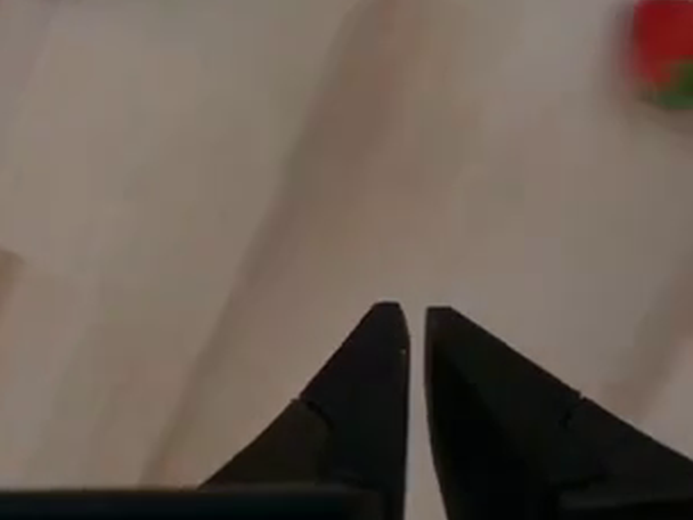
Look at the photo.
Input: How long would a straight line from the table near [377, 199] to the point at [261, 108] be? Reply in plain English.
Output: Straight line: 48 mm.
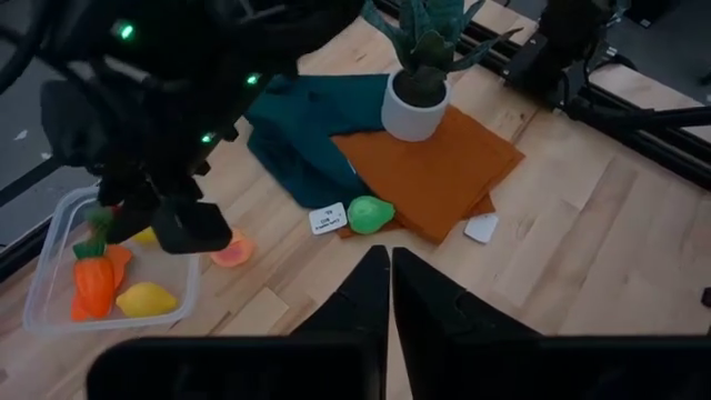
Input: How long would a straight line from the teal cloth near [300, 132] to the orange carrot near [94, 282] be? Reply in plain English.
Output: Straight line: 311 mm.
